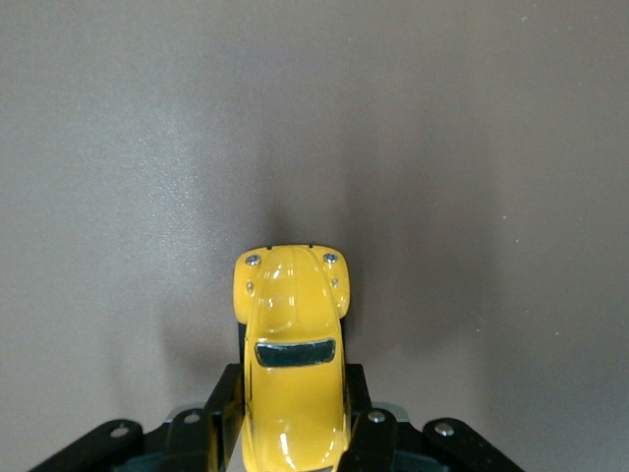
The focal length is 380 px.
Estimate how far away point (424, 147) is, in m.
0.171
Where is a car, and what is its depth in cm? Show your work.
Position in the image: (291, 289)
Edges: (241, 358), (344, 358)
Size in pixels = 344 - 241 = 103 px
Physical size ≈ 3.9 cm
Depth = focal length * physical size / size in pixels = 380 * 3.9 / 103 = 14.4 cm
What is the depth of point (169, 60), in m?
0.155
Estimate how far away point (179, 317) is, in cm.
16.4
